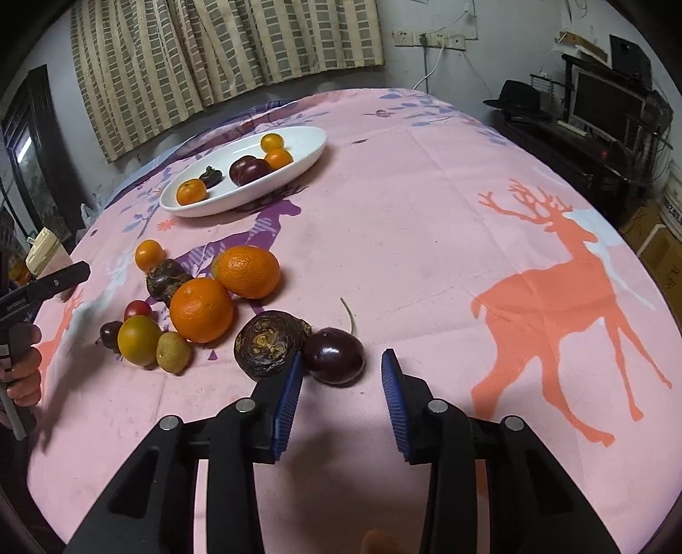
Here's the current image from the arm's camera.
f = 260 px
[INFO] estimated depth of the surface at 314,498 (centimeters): 9
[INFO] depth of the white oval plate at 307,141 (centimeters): 35
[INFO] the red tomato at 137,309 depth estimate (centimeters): 17
